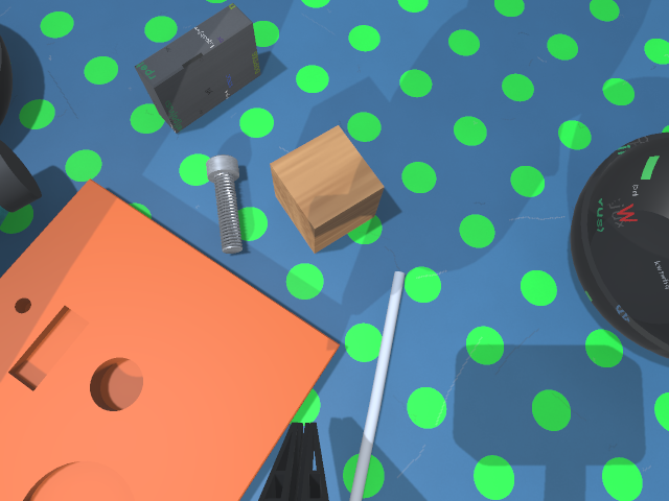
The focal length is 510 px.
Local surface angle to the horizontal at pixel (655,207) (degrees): 41 degrees
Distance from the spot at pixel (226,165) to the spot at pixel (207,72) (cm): 5 centimetres
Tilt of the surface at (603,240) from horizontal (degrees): 0 degrees
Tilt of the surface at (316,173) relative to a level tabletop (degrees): 0 degrees
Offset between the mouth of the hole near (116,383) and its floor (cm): 1 centimetre
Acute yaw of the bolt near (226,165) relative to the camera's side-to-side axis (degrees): 80 degrees
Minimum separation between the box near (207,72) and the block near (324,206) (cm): 6 centimetres
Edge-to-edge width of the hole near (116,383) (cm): 2 centimetres
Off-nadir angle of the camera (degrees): 17 degrees
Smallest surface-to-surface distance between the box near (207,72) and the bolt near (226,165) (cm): 3 centimetres
